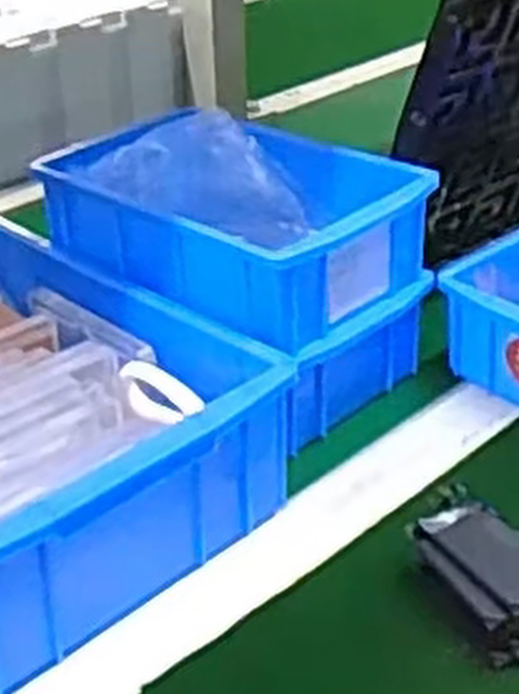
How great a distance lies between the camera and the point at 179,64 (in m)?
1.021

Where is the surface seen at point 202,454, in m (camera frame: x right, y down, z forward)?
(-0.024, 0.045, 0.505)

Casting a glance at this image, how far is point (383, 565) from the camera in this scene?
0.537 meters

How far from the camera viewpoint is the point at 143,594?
51.6 centimetres

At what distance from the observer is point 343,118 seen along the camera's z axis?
105.4 cm

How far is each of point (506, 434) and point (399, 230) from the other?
0.119 meters

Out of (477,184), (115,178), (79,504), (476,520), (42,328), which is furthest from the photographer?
(477,184)

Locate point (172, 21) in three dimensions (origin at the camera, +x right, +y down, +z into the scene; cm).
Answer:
(-7.7, -28.6, 99.8)

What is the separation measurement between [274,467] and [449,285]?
0.156 m

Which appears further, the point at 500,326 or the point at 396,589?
the point at 500,326

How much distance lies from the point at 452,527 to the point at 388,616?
4.7 cm

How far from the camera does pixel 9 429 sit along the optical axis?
508 mm

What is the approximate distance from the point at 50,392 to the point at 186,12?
559 mm

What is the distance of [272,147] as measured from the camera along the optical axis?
2.144 ft

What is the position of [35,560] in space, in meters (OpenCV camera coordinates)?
(-0.086, 0.082, 0.459)

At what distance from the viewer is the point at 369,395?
64.0 centimetres

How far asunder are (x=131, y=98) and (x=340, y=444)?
479 mm

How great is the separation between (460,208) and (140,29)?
15.12 inches

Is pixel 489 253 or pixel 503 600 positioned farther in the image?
pixel 489 253

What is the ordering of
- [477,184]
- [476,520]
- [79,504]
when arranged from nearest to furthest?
[79,504] → [476,520] → [477,184]

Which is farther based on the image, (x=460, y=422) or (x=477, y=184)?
(x=477, y=184)

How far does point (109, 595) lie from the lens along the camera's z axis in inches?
19.83

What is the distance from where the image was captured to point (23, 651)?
474 millimetres
